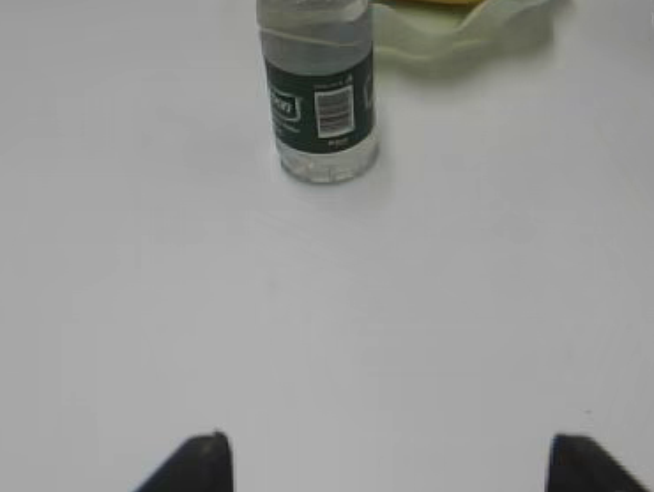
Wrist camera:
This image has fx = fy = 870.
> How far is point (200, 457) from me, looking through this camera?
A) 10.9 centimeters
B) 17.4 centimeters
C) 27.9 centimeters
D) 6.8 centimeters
A)
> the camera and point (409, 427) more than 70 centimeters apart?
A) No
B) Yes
A)
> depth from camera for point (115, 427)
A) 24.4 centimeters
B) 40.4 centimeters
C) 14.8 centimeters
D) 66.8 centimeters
B)
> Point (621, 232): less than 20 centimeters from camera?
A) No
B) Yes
A)
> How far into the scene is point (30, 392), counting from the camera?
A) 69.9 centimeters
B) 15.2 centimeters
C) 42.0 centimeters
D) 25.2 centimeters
C)
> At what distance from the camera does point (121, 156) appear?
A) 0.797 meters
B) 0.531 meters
B)
